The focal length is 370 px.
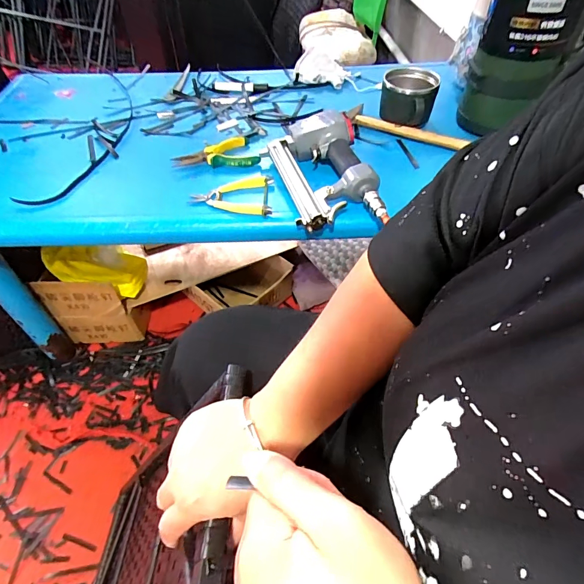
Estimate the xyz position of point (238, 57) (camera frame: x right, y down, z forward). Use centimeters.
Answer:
(-18.1, -78.8, 124.7)

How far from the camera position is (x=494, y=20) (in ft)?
2.03

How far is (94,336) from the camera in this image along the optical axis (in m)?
0.99

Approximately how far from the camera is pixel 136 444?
2.776 ft

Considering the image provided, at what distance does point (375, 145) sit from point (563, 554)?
697 mm

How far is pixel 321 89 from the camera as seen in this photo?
87.2 cm

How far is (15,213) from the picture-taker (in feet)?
1.86

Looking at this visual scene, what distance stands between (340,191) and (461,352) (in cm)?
42.1

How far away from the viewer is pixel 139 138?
735 mm

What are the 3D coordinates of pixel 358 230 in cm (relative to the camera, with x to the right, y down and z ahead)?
(10.4, -9.6, 57.5)

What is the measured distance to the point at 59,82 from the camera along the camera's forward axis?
2.982ft

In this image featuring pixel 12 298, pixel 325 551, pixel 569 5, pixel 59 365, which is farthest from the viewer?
pixel 59 365

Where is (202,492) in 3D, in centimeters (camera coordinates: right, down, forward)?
(-6.3, 14.3, 26.3)

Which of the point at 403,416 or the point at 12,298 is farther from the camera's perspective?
the point at 12,298

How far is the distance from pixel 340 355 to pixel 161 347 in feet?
2.65

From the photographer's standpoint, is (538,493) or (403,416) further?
(403,416)

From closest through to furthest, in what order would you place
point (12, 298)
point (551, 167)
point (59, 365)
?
point (551, 167), point (12, 298), point (59, 365)

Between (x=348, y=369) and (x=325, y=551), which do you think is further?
(x=348, y=369)

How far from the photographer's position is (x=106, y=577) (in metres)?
0.66

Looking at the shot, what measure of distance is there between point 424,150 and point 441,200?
501 millimetres

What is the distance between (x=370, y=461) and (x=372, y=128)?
666 millimetres

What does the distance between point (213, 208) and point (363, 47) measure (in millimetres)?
1393

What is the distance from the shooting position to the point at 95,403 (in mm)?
898
